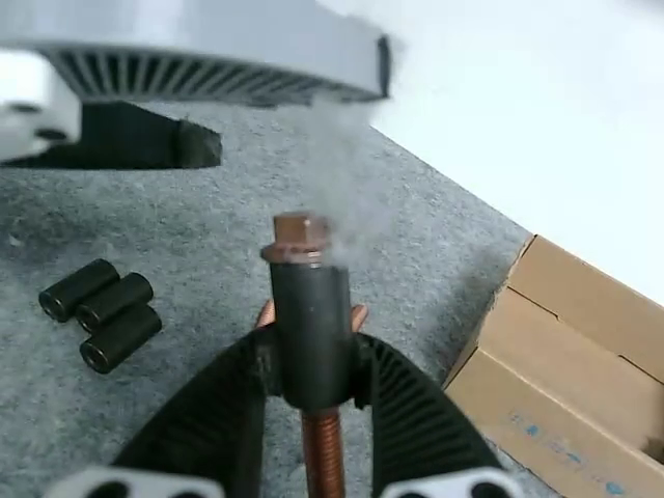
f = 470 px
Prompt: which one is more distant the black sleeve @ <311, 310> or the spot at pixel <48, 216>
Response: the spot at pixel <48, 216>

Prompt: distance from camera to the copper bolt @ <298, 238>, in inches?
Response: 4.5 in

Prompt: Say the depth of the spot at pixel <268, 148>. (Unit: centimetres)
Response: 41.9 cm

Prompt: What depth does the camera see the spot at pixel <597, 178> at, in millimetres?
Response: 416 mm

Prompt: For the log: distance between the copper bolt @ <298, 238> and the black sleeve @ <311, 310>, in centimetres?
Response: 1.8 cm

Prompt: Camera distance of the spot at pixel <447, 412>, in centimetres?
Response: 9.4 cm

